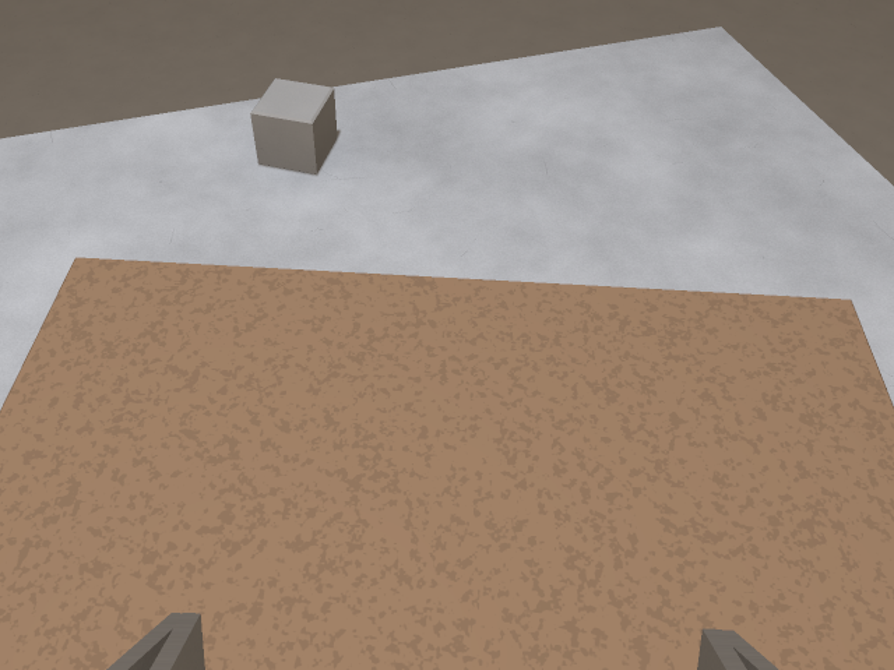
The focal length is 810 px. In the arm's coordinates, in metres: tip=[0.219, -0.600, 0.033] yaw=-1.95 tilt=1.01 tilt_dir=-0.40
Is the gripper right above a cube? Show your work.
Cube: at (295, 126)
Where the gripper would land if lowered vertically: below the picture
Offset right in the picture ≈ -0.060 m
Offset up in the picture ≈ 0.257 m
Picture right, in the arm's axes = (cos(yaw), sin(yaw)) = (cos(-1.95), sin(-1.95)) = (-0.370, -0.929)
Picture up, in the arm's axes = (-sin(yaw), cos(yaw)) = (0.929, -0.370)
Move = offset right · picture right + offset up · picture up = -0.060 · (-0.370, -0.929) + 0.257 · (0.929, -0.370) = (0.261, -0.039) m
Goal = tip + move = (0.219, -0.600) + (0.261, -0.039) = (0.480, -0.639) m
Length of the move = √(0.261² + (-0.039)²) = 0.264 m
Lined up (within 0.02 m)? 0.264 ≥ 0.02, so no
